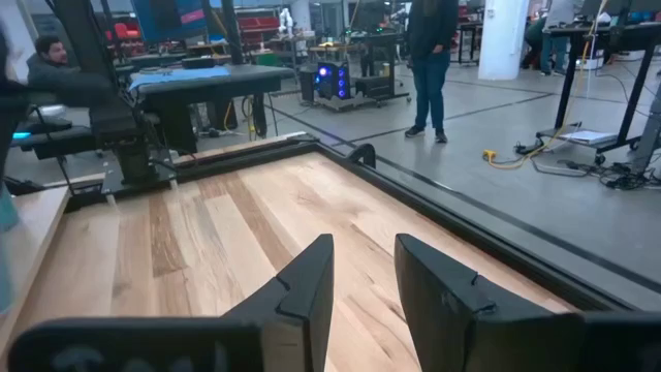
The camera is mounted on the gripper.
Ranking the spot at pixel (260, 23) and the spot at pixel (134, 246) by depth, the farther comes out as the spot at pixel (260, 23).
Looking at the spot at pixel (630, 292) and the spot at pixel (307, 22), the camera sits closer to the spot at pixel (630, 292).
Looking through the camera, the spot at pixel (473, 181) is about 8 feet away.
